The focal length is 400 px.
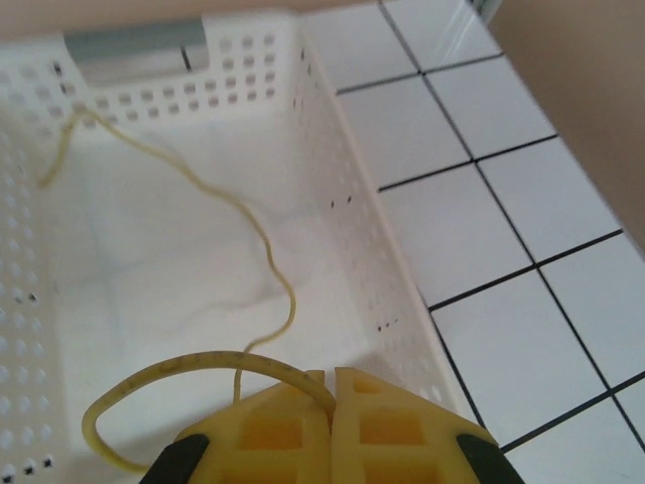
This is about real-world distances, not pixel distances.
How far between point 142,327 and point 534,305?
0.911 ft

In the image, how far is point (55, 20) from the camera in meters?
0.309

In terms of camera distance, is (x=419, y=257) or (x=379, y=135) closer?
(x=419, y=257)

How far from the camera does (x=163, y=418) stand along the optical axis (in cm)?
23.6

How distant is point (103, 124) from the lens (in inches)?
11.05

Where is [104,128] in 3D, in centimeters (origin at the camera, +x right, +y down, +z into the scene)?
(-15.7, -8.5, 28.4)

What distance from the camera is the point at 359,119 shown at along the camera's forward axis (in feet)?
1.113

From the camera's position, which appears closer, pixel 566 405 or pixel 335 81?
pixel 566 405

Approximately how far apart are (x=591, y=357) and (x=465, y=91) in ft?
0.809

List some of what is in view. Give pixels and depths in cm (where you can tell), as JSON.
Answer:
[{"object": "white basket", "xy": [348, 253], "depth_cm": 27.7}, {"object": "yellow cable", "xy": [264, 237]}]

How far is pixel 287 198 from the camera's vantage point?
0.980 ft

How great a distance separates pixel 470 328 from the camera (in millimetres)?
284

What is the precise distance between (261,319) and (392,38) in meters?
0.294

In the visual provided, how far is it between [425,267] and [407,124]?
0.428 ft

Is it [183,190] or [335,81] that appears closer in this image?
[183,190]

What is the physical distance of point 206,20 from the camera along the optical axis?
9.77 inches

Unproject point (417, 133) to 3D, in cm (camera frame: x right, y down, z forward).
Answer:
(8.2, -9.7, 34.2)

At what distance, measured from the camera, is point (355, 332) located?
268 millimetres
